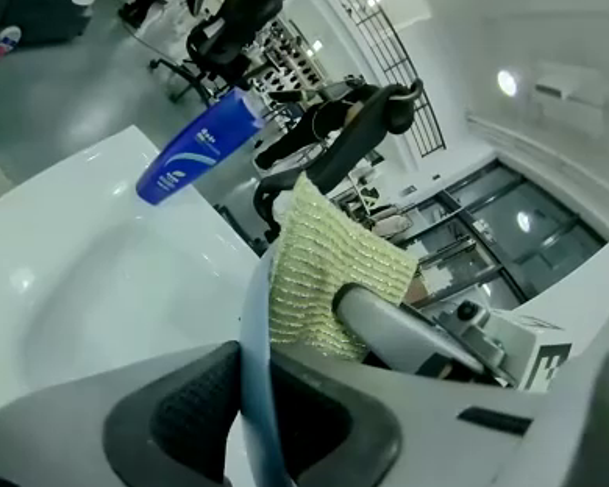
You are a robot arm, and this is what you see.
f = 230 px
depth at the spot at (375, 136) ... 982 mm.
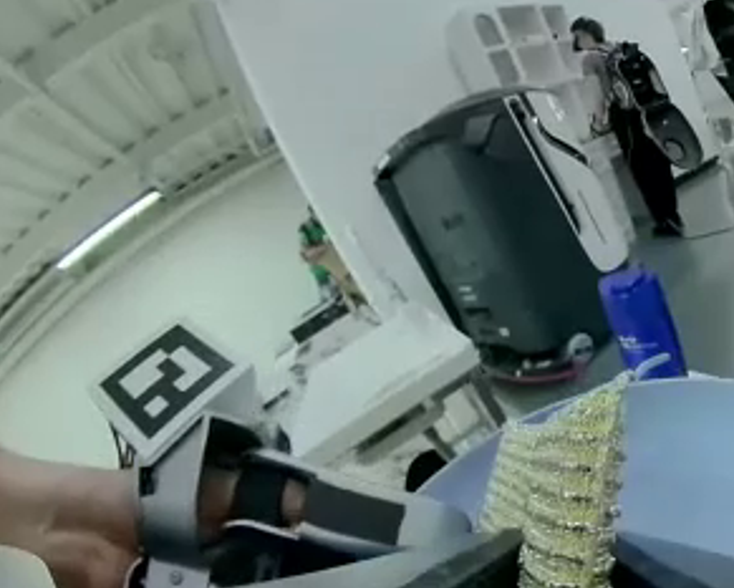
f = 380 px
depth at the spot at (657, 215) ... 1885 mm.
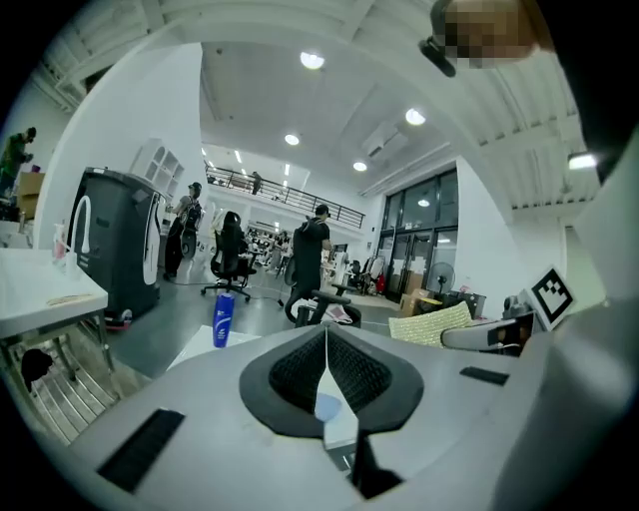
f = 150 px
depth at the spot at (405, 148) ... 3991 mm.
